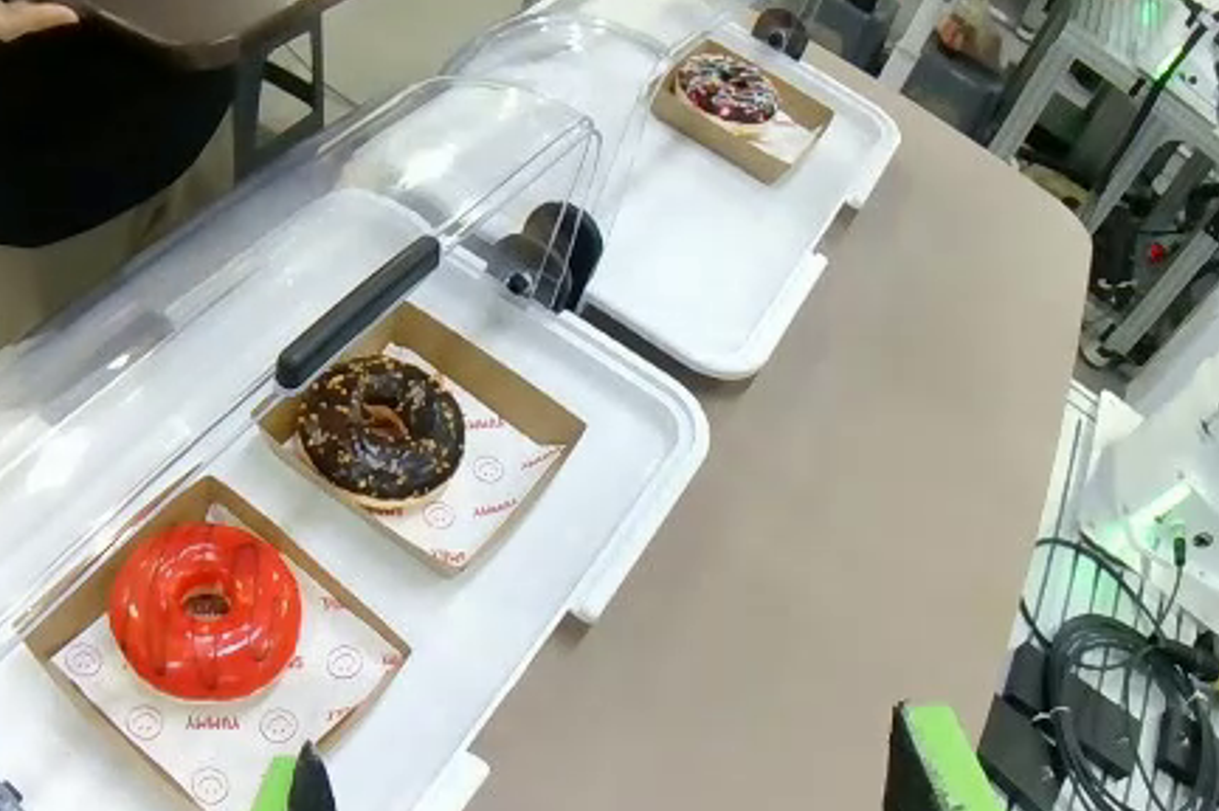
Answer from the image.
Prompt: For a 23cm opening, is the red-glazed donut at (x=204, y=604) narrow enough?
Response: Yes.

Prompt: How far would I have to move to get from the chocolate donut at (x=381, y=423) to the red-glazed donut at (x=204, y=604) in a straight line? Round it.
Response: Around 16cm.

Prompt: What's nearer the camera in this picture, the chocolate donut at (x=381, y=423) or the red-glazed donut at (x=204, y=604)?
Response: The red-glazed donut.

